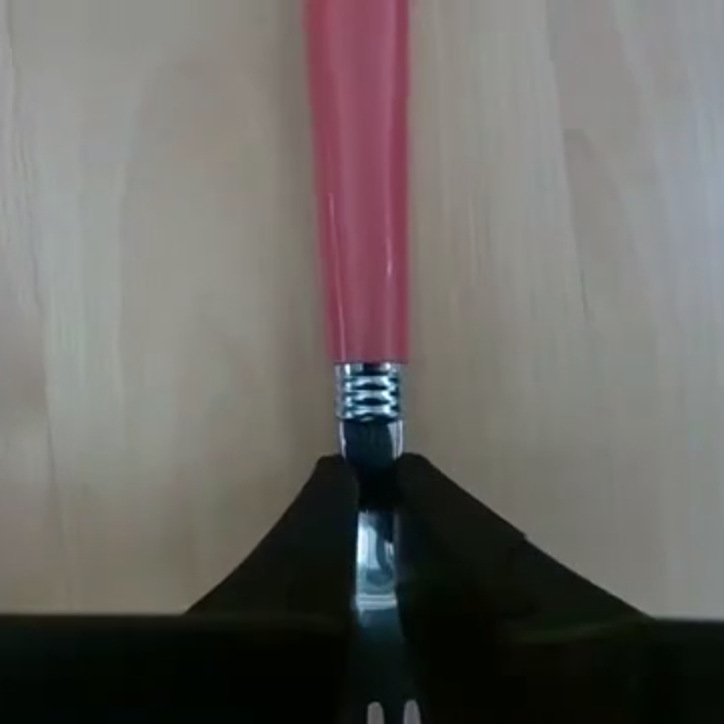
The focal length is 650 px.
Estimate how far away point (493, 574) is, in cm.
6.6
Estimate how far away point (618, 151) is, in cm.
11.7
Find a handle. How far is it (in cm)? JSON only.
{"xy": [358, 182], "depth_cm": 10.5}
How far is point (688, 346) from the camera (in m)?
0.117
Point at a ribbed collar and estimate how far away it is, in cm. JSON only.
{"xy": [367, 393], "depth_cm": 10.3}
